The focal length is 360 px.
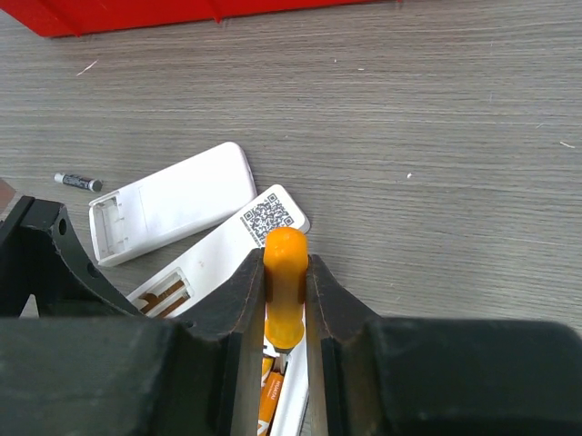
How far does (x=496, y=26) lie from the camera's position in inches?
9.64

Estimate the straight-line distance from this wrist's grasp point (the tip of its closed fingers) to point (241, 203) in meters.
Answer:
0.103

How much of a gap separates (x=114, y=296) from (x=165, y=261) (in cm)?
7.3

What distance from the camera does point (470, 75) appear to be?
0.242m

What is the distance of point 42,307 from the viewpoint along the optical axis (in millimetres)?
182

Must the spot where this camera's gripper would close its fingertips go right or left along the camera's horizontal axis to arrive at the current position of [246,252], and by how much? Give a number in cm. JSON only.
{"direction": "left", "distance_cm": 2.6}

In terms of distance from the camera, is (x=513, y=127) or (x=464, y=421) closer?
(x=464, y=421)

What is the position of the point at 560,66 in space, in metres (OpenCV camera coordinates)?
(0.174, -0.098, 0.228)

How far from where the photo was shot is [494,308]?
20.7cm

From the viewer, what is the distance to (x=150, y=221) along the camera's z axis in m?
0.256

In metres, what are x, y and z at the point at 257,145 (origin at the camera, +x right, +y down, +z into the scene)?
(-0.026, -0.054, 0.268)

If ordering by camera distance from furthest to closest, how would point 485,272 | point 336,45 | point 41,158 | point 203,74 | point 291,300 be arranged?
point 41,158 > point 203,74 > point 336,45 > point 485,272 > point 291,300

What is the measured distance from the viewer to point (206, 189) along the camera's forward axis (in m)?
0.251

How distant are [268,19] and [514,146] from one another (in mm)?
211

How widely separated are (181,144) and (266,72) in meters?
0.089

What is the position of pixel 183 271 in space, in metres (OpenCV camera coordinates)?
(-0.073, 0.036, 0.238)

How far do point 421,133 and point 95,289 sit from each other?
0.219 meters

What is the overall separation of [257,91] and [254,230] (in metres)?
0.118

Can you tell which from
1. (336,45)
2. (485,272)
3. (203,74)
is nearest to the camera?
(485,272)

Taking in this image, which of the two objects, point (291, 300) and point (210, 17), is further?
point (210, 17)

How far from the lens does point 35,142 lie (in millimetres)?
324

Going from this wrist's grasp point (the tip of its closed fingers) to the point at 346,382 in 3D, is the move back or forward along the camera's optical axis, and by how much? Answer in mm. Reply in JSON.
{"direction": "back", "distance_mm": 99}

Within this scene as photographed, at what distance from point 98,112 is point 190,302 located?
0.201 m

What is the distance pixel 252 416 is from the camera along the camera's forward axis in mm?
81

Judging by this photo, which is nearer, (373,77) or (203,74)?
(373,77)

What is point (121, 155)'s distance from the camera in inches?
11.69

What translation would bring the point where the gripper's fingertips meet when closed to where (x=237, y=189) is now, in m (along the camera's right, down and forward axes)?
(-0.035, -0.038, 0.096)
